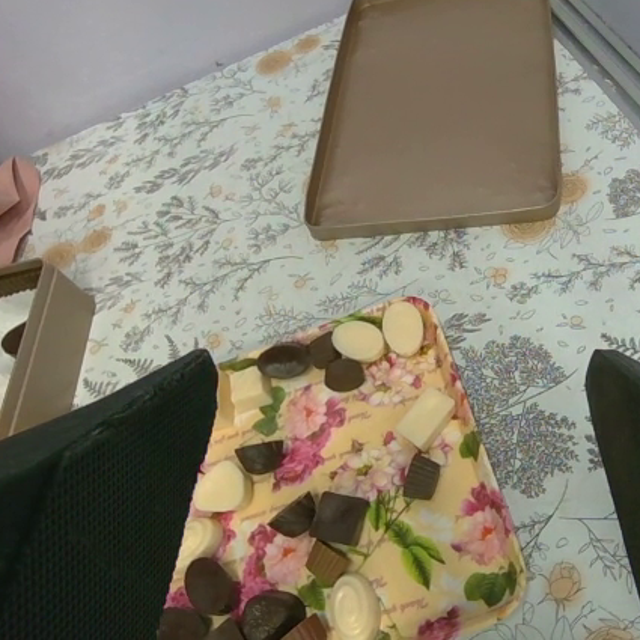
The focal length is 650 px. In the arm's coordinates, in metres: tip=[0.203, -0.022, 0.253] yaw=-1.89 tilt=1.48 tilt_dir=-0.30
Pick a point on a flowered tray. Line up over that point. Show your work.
Flowered tray: pixel (438, 550)
Spot straight below the gripper: (518, 571)
Offset right in the image ~ -0.045 m
Offset up in the image ~ 0.015 m
Image right, in the arm's axes = (cos(yaw), sin(yaw)) = (cos(-1.89), sin(-1.89)) = (-0.314, -0.949)
Image up, in the arm's axes = (-sin(yaw), cos(yaw)) = (0.949, -0.314)
Move = offset right * image right + offset up * image up = -0.045 * (-0.314, -0.949) + 0.015 * (0.949, -0.314) = (0.028, 0.038) m
Goal = tip + move = (0.203, -0.022) + (0.028, 0.038) = (0.231, 0.016) m
Distance to move = sqrt(0.028**2 + 0.038**2) = 0.047 m
Lined up already (within 0.02 m)? 0.047 >= 0.02, so no
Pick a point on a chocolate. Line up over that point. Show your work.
Chocolate: pixel (341, 511)
Spot straight below the gripper: (518, 571)
Offset right in the image ~ -0.098 m
Offset up in the image ~ 0.035 m
Image right, in the arm's axes = (cos(yaw), sin(yaw)) = (cos(-1.89), sin(-1.89)) = (-0.314, -0.949)
Image up, in the arm's axes = (-sin(yaw), cos(yaw)) = (0.949, -0.314)
Move = offset right * image right + offset up * image up = -0.098 * (-0.314, -0.949) + 0.035 * (0.949, -0.314) = (0.064, 0.082) m
Goal = tip + move = (0.203, -0.022) + (0.064, 0.082) = (0.267, 0.060) m
Distance to move = sqrt(0.064**2 + 0.082**2) = 0.104 m
Lined up already (within 0.02 m)? 0.104 >= 0.02, so no
